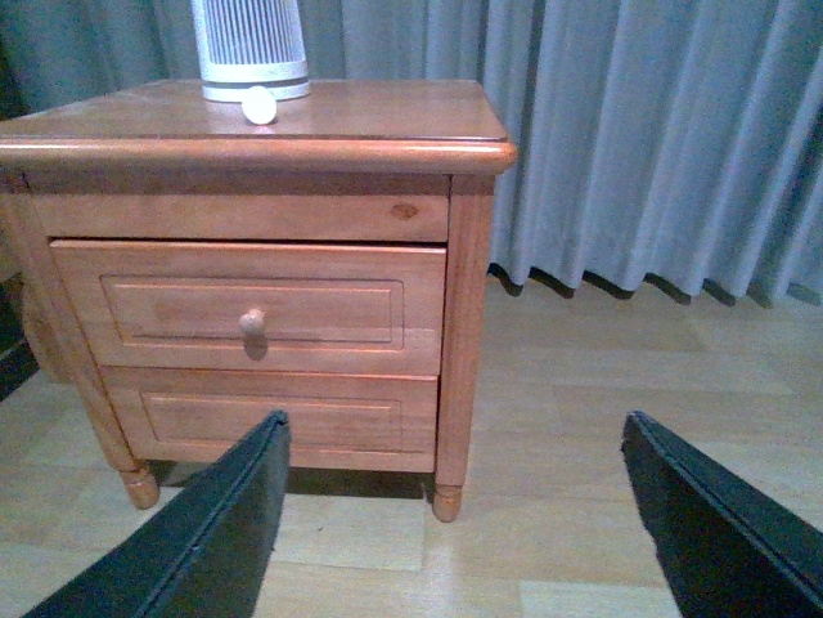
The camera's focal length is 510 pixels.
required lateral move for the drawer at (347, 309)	left
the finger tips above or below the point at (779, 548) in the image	above
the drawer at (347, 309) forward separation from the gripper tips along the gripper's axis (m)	0.380
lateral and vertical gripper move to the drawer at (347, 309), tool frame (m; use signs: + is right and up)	[-0.075, -0.188]
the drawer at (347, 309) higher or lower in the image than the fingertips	higher
